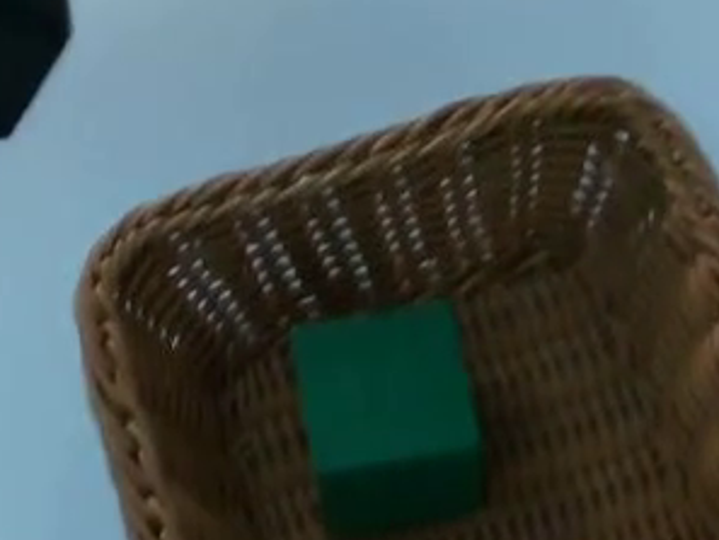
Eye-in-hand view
length (the green cube @ (388, 415)) (cm):
6.8
the green cube @ (388, 415) est. width (cm):
4.8
true distance the green cube @ (388, 415) to the basket @ (148, 439) (cm):
6.9
